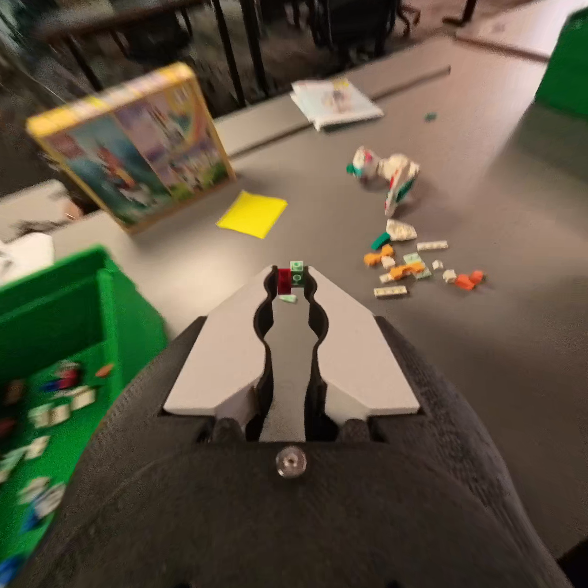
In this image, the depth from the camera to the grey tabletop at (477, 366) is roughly 21.6 cm.
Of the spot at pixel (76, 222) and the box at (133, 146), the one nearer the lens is the box at (133, 146).
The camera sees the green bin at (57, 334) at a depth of 24.9 cm.
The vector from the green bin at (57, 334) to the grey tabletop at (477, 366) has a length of 40.1 cm.
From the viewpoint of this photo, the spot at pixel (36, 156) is 225.3 cm away.
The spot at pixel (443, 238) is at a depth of 29.4 cm.
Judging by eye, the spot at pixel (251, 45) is 188.4 cm from the camera.
